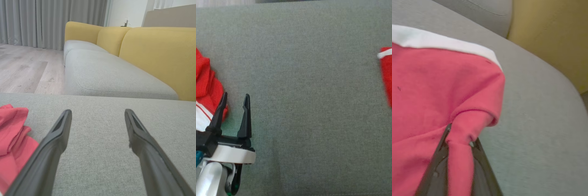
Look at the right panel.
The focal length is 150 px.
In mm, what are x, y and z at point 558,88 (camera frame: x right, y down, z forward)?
(140, -18, 361)

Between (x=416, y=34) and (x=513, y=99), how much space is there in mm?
161

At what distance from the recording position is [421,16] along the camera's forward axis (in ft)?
0.776

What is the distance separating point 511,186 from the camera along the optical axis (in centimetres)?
16.9

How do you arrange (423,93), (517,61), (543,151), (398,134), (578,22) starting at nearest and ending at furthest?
(398,134), (423,93), (543,151), (517,61), (578,22)

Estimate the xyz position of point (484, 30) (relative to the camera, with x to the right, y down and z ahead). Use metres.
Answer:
(-0.012, -0.131, 0.320)

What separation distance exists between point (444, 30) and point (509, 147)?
20.0 centimetres

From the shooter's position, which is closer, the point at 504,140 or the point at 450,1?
the point at 504,140

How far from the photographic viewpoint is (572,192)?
223 mm

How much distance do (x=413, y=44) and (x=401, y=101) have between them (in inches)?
3.15

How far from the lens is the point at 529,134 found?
0.227m

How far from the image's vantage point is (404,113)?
0.145 meters

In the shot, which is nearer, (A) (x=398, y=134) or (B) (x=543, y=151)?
(A) (x=398, y=134)

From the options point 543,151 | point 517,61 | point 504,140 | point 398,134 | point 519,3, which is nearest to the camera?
point 398,134

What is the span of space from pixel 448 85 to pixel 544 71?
0.250m

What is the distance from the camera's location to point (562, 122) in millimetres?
295

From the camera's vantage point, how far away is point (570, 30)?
15.77 inches

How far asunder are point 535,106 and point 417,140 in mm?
198

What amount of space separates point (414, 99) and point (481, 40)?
185 millimetres

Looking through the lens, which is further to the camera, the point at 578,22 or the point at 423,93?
the point at 578,22

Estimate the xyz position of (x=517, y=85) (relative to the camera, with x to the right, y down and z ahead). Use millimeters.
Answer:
(43, -20, 271)

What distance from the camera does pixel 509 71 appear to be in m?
0.281

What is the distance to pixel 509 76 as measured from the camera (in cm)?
27.2
